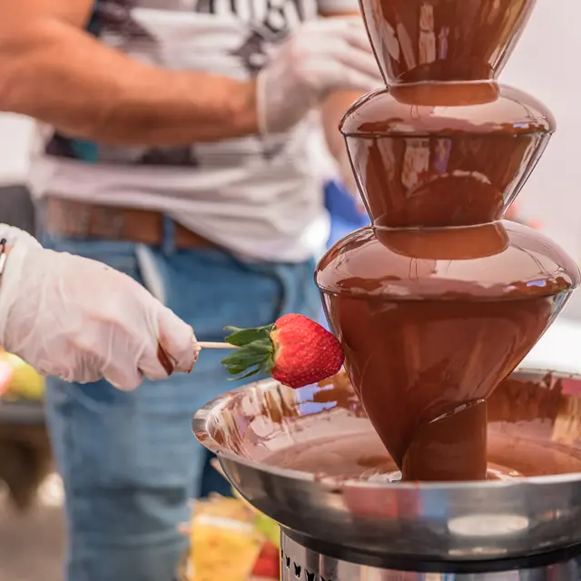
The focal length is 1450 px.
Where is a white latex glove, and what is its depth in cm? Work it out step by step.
Position in the image: (314, 70)
Edges: (258, 112), (366, 33)
Size in the image = √((366 − 258)² + (112 − 33)²) = 134 px
Actual size ≈ 14.3 cm
Depth = focal length × actual size / size in the image = 1450 × 14.3 / 134 = 154.7 cm
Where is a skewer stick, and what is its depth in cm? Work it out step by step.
Position in the image: (215, 345)
Edges: (197, 344), (237, 347)
Size in the image = √((237 − 197)² + (347 − 344)²) = 40 px
Actual size ≈ 2.7 cm
Depth = focal length × actual size / size in the image = 1450 × 2.7 / 40 = 97.9 cm
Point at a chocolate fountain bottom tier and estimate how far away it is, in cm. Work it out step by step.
Position in the image: (435, 369)
Edges: (359, 394), (551, 320)
Size in the image = √((551 − 359)² + (394 − 320)²) = 206 px
Actual size ≈ 12.6 cm
Depth = focal length × actual size / size in the image = 1450 × 12.6 / 206 = 88.7 cm
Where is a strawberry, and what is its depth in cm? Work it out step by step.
Position in the image: (285, 351)
Edges: (228, 356), (342, 353)
Size in the image = √((342 − 228)² + (356 − 353)²) = 114 px
Actual size ≈ 7.3 cm
Depth = focal length × actual size / size in the image = 1450 × 7.3 / 114 = 92.9 cm
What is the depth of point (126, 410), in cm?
163.0
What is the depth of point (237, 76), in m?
1.617
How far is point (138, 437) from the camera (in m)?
1.640
